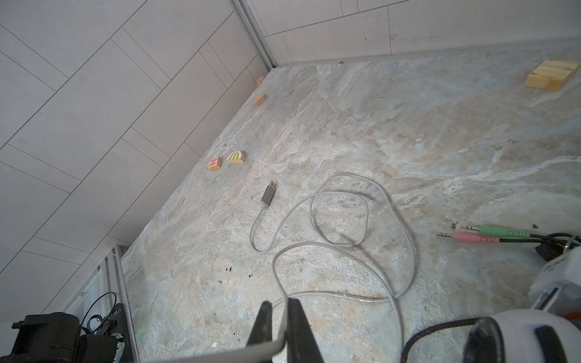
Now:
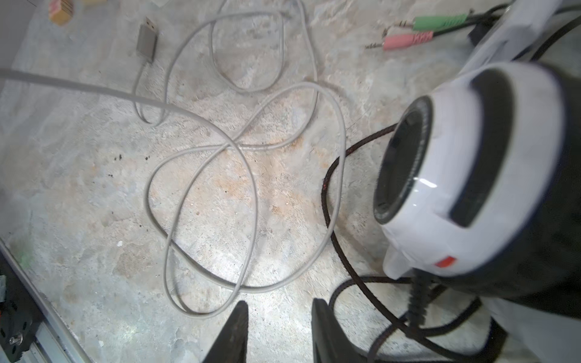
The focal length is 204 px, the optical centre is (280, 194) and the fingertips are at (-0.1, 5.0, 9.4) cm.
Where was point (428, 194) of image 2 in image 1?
out of view
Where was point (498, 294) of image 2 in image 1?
out of view
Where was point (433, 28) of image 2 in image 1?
[499, 236]
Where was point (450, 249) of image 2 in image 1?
out of view
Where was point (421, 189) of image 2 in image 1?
out of view
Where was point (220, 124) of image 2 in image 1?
[311, 265]
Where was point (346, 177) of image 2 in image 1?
[427, 348]
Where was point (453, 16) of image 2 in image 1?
[517, 229]
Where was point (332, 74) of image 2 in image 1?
[408, 248]
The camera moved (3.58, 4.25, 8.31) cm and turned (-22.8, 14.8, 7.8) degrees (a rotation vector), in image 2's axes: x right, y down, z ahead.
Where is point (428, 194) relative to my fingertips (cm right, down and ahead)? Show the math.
Match in image 1: out of view, so can't triangulate
Estimated depth ≈ 8.4 cm
Right of the camera = (x − centre x) × depth ÷ focal length = (428 − 280) × 8.4 ÷ 204 = 6.1 cm
Down from the camera = (y − centre y) × depth ÷ focal length = (194 − 194) × 8.4 ÷ 204 = 0.0 cm
Offset = (right, down, depth) − fingertips = (6.1, 0.0, 8.4) − (-0.1, 5.0, 9.4) = (6.2, -5.0, -1.0) cm
Between the fingers? no
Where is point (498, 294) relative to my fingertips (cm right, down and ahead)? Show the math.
Match in image 1: out of view, so can't triangulate
Estimated depth ≈ 8.2 cm
Right of the camera ≈ 8.8 cm
Down from the camera ≈ 3.7 cm
Offset = (right, down, depth) − fingertips = (8.8, 3.7, 8.2) − (-0.1, 5.0, 9.4) = (8.9, -1.3, -1.2) cm
Between the fingers? no
